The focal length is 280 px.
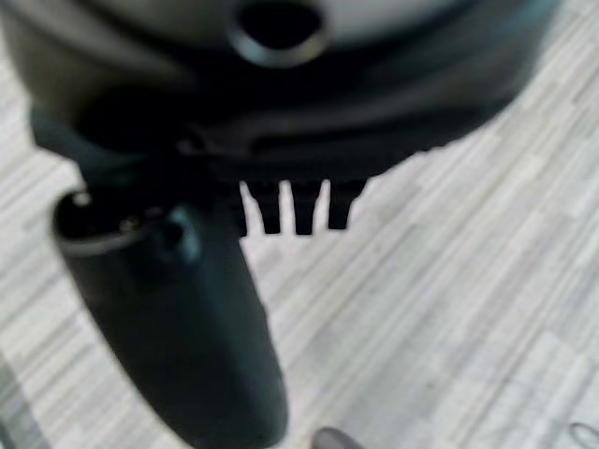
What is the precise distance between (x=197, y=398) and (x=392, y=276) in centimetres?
63.0

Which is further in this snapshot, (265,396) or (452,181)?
(452,181)

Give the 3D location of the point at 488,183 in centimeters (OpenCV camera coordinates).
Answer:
(48.9, -13.1, 73.1)

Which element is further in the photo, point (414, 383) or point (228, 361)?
point (414, 383)

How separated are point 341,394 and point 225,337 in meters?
0.59

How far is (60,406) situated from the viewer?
25.01 inches

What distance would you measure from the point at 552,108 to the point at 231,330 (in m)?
1.10

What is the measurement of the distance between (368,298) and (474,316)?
0.732 ft

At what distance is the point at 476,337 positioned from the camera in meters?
0.59

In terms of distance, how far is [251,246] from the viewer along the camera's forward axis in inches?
28.71

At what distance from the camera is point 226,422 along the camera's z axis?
8.0 centimetres

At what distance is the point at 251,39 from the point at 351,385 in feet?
2.09

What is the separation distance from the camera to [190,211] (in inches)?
2.36

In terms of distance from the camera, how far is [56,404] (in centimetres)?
63.8

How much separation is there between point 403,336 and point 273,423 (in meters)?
0.58

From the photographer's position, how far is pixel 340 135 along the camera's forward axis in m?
0.06

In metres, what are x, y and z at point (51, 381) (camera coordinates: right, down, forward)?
(-0.584, 0.346, 0.661)

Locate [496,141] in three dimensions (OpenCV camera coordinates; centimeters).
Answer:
(54.2, -25.5, 77.5)

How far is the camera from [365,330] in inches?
24.12

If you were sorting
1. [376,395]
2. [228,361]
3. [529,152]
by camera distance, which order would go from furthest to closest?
[529,152], [376,395], [228,361]

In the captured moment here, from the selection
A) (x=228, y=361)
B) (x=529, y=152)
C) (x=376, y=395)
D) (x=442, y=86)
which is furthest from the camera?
(x=529, y=152)

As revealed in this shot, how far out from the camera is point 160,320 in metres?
0.06

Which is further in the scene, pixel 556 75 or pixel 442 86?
pixel 556 75
